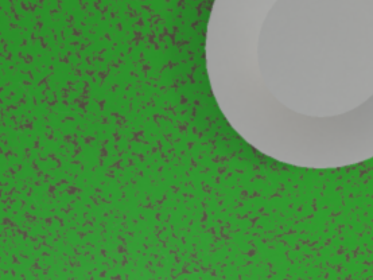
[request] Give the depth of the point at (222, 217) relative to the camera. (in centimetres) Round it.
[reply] 47 cm.
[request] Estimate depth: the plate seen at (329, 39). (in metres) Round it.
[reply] 0.43 m.
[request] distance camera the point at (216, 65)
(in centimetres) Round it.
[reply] 43 cm.
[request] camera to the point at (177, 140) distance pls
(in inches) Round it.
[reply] 18 in.
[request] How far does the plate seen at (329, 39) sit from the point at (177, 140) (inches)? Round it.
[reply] 6 in.
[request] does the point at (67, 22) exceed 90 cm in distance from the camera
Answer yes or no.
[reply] No.
